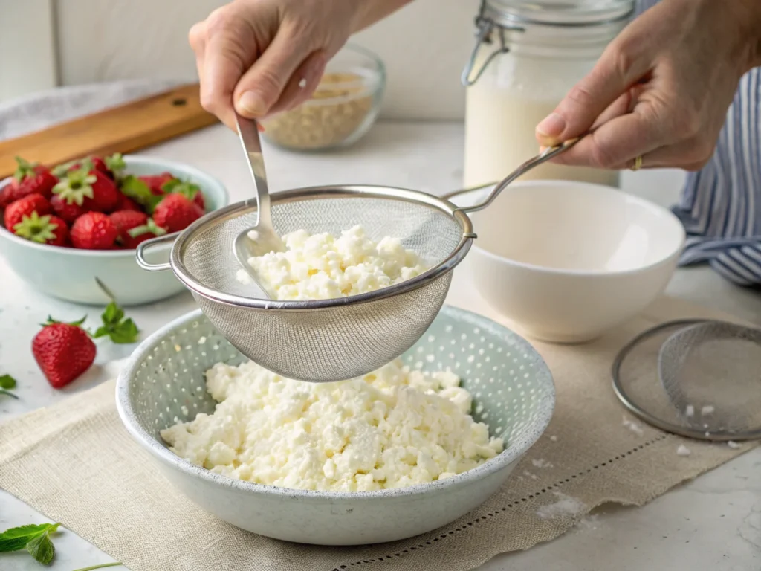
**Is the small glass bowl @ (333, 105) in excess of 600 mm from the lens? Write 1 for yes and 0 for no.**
1

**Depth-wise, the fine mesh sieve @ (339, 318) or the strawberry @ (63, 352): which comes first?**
Looks like the fine mesh sieve.

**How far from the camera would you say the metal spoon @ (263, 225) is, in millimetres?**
I'd say 761 mm.

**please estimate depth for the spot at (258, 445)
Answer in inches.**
Maybe 27.7 in.

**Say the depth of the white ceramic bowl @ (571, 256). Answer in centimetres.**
Looks like 92.3 cm.

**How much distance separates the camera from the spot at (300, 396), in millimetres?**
That's 721 mm.

